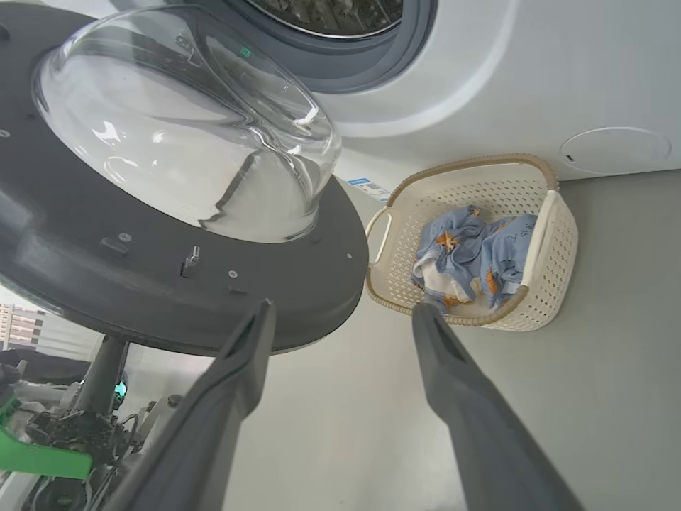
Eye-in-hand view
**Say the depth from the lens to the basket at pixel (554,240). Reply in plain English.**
Roughly 37.9 centimetres.

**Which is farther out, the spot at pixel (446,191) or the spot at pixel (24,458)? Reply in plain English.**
The spot at pixel (446,191) is the farther one.

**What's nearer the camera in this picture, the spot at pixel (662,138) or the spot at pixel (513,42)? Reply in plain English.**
It's the spot at pixel (513,42).

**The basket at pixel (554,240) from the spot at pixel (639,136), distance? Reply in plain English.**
Somewhere around 13.1 centimetres.

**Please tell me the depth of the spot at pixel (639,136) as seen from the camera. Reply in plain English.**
About 35.1 centimetres.

